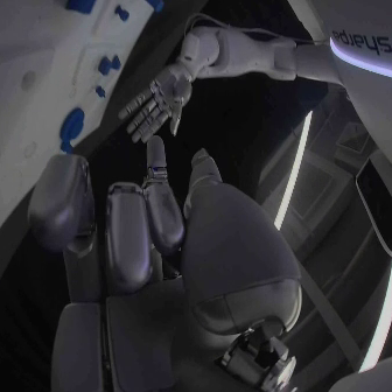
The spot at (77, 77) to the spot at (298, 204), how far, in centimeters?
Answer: Estimated: 290.8 cm.
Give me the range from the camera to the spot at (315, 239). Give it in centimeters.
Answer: Approximately 197.3 cm.
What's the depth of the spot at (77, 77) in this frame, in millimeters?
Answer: 166 mm or so.
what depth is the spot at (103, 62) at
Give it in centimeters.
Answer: The depth is 19.3 cm.
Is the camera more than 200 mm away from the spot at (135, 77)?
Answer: yep
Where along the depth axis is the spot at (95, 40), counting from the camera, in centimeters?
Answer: Depth: 14.7 cm.
